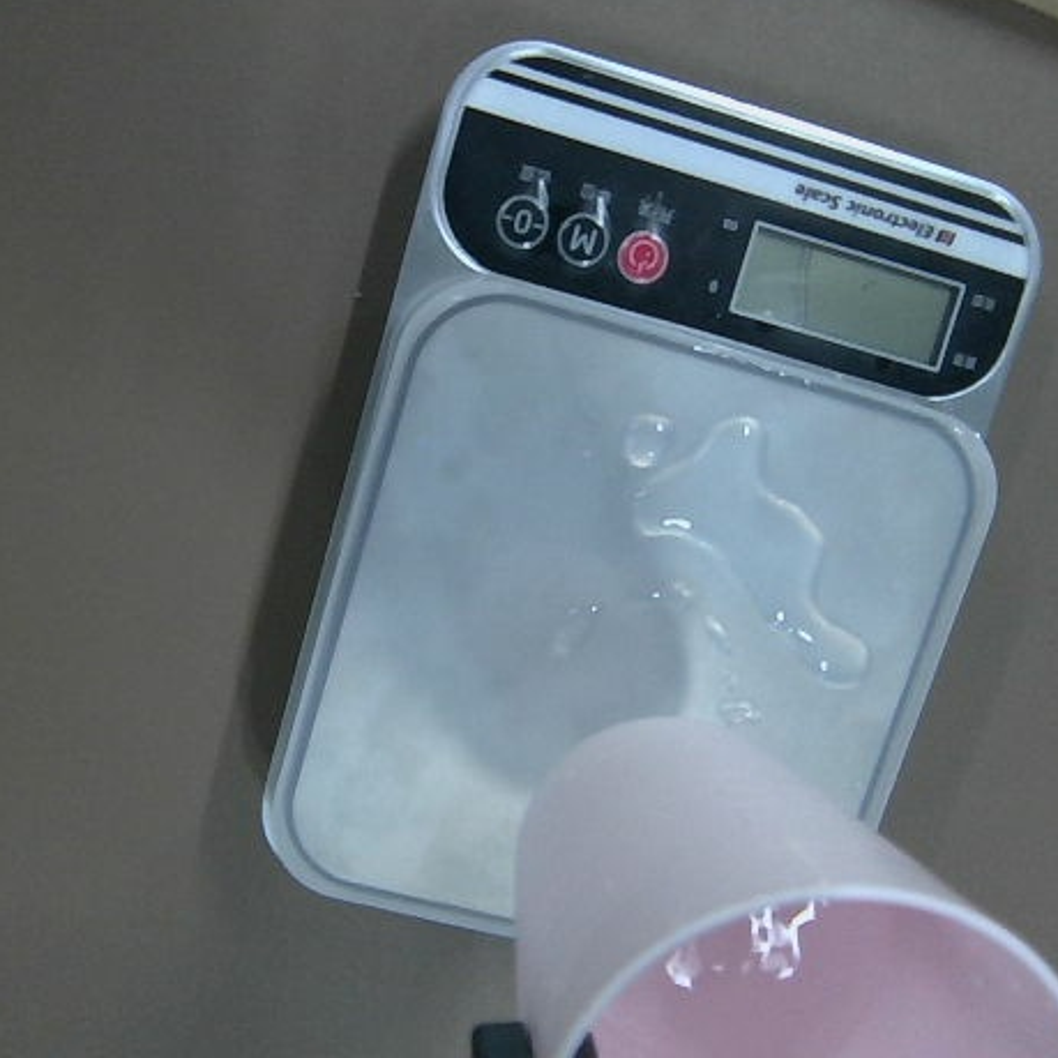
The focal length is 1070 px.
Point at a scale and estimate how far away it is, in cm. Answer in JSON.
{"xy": [478, 644], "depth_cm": 24.1}
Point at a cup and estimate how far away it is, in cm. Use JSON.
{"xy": [766, 897], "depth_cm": 15.3}
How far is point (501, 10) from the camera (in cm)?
25.3
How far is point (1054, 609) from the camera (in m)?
0.29
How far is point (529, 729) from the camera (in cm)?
24.6
